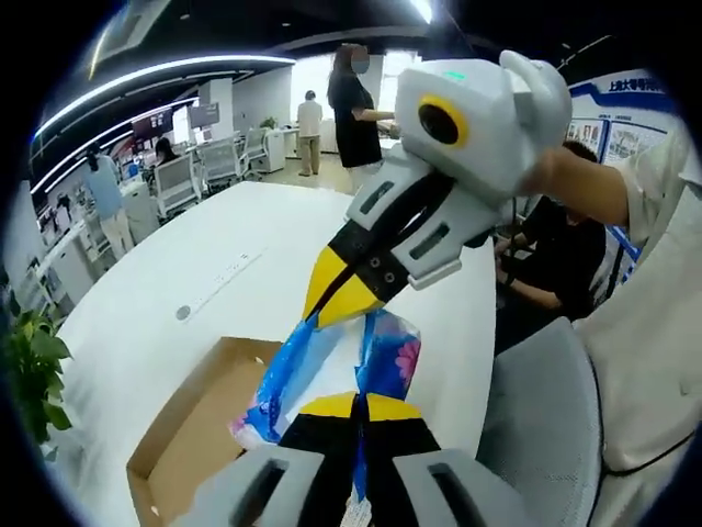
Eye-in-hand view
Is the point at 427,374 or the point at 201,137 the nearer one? The point at 427,374 is closest.
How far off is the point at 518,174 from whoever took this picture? It's 7.7 centimetres away.
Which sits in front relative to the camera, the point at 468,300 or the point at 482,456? The point at 482,456, by the look of it.
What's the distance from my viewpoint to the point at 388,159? That's 13.3 centimetres.
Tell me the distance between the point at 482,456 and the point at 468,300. approx 32.3 centimetres
